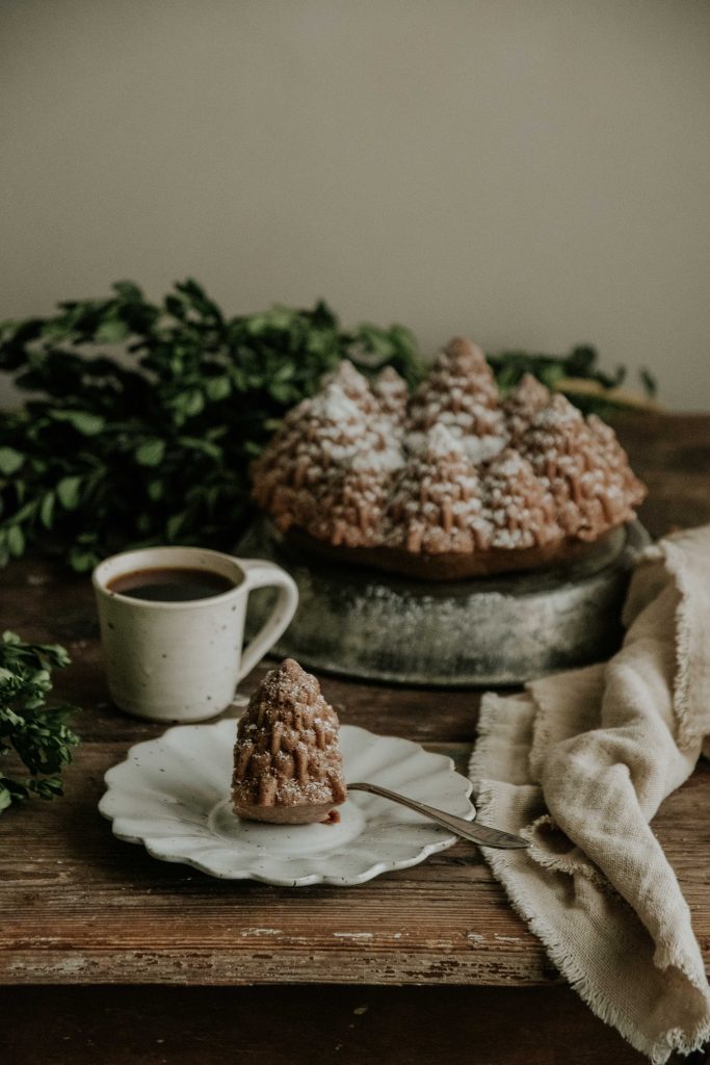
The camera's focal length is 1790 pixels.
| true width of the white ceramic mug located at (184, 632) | 4.1 inches |
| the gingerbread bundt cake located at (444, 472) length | 9.5 inches |
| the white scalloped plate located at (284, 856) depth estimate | 35.6 inches |
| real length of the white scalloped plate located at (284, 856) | 7.6 inches |
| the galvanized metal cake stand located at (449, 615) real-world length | 8.9 inches |
